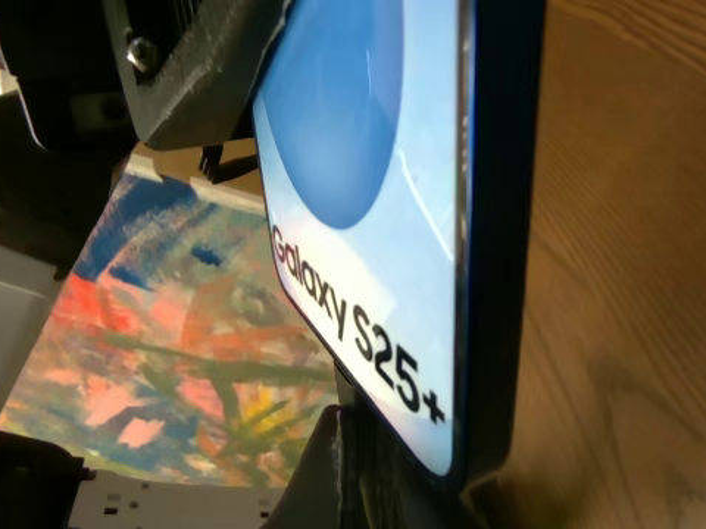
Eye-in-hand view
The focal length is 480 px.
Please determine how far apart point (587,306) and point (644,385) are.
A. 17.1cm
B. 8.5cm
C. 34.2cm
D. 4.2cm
B

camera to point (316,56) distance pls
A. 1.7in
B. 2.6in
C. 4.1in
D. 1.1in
B

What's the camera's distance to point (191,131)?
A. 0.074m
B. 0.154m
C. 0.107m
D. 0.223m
C

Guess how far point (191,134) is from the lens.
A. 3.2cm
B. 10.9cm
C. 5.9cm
B

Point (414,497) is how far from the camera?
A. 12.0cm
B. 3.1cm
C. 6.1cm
C

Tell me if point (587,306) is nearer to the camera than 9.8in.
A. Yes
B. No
B

